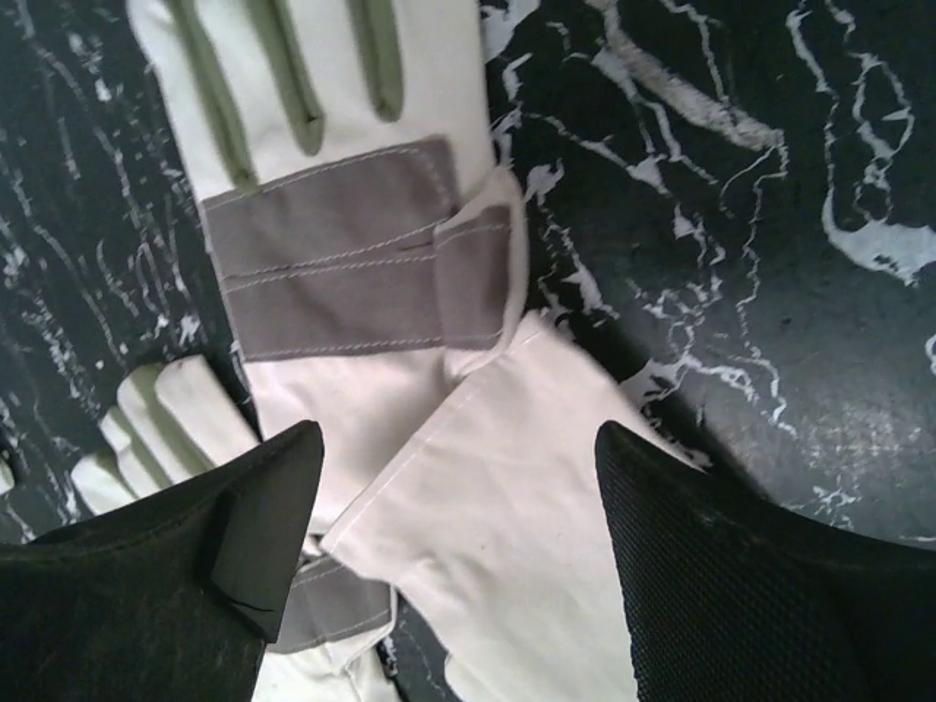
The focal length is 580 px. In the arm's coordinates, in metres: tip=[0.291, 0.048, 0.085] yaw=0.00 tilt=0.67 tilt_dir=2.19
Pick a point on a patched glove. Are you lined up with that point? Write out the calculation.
Patched glove: pixel (337, 249)
Going straight down, the gripper lands at: (521, 373)
Error right in the picture ≈ -0.082 m
Error up in the picture ≈ 0.034 m
Picture right, in the arm's axes = (cos(yaw), sin(yaw)) = (cos(0.00), sin(0.00)) = (1.000, 0.000)
Picture up, in the arm's axes = (-sin(yaw), cos(yaw)) = (0.000, 1.000)
Move = error right · picture right + error up · picture up = -0.082 · (1.000, 0.000) + 0.034 · (0.000, 1.000) = (-0.082, 0.034) m
Target = tip + move = (0.291, 0.048) + (-0.082, 0.034) = (0.209, 0.082) m
Distance to move = √((-0.082)² + 0.034²) = 0.089 m
Lined up (within 0.02 m)? 0.089 ≥ 0.02, so no
